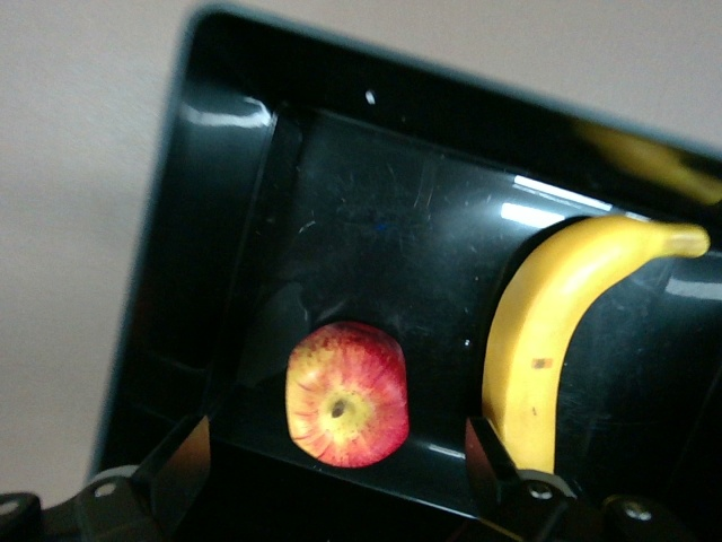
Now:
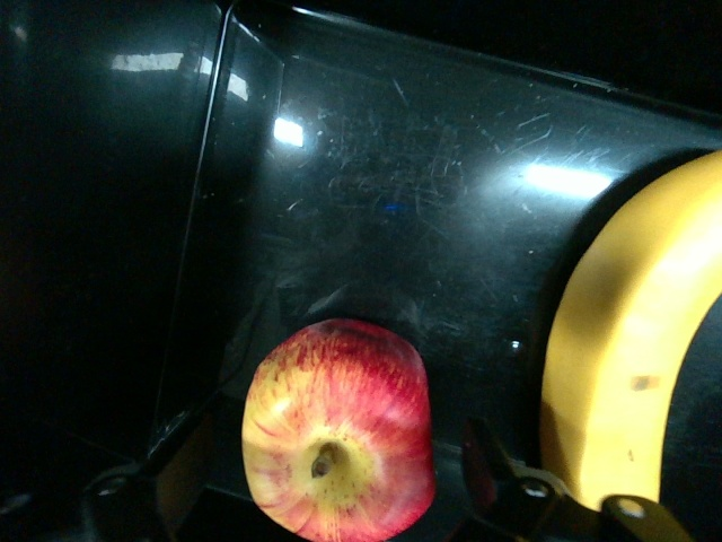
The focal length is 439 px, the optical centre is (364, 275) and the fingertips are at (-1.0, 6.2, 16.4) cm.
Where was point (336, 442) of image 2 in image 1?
[347, 396]
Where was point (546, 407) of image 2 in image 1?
[485, 385]
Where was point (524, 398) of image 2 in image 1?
[471, 379]
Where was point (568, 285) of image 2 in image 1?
[499, 302]
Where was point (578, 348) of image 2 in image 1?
[502, 342]
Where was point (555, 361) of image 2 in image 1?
[490, 353]
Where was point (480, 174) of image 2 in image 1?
[442, 225]
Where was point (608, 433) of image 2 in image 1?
[519, 397]
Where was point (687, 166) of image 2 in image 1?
[571, 228]
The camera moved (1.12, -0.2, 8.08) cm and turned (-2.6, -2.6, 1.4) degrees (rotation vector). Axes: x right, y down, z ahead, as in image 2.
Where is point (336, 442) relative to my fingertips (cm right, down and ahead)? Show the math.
Same point in image 1: (347, 396)
Lens distortion: small
Corrected for the turn = (347, 396) rotated by (2.6, 2.6, -1.4) degrees = (370, 375)
Shift in y = 375 - 442 = -67 px
Pixels from centre = 375 - 275 = 100 px
Depth = (focal length * move down - pixels from centre * move ahead) / shift = (439 * (-0.2) - 100 * 8.08) / (-67) = (-87.8 - 808) / (-67) = -895.8 / (-67) = 13.4 cm
Right of the camera = (x - centre x) * depth / focal length = (336 - 364) * 13.4 / 439 = -0.9 cm
Down from the camera = (y - centre y) * depth / focal length = (442 - 275) * 13.4 / 439 = 5.1 cm
From the fingertips = (right, down, depth) - fingertips = (-0.9, 5.1, 13.4) - (-1.0, 6.2, 16.4) = (0.1, -1.1, -3.0) cm
Between the fingers? maybe
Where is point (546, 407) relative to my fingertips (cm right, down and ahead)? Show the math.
Same point in image 1: (485, 385)
Lens distortion: small
Corrected for the turn = (485, 385) rotated by (2.6, 2.6, -1.4) degrees = (508, 362)
Shift in y = 362 - 407 = -45 px
Pixels from centre = 362 - 275 = 87 px
Depth = (focal length * move down - pixels from centre * move ahead) / shift = (439 * (-0.2) - 87 * 8.08) / (-45) = (-87.8 - 702.96) / (-45) = -790.76 / (-45) = 17.6 cm
Right of the camera = (x - centre x) * depth / focal length = (546 - 364) * 17.6 / 439 = 7.3 cm
Down from the camera = (y - centre y) * depth / focal length = (407 - 275) * 17.6 / 439 = 5.3 cm
From the fingertips = (right, down, depth) - fingertips = (7.3, 5.3, 17.6) - (-1.0, 6.2, 16.4) = (8.3, -0.9, 1.2) cm
Between the fingers? no
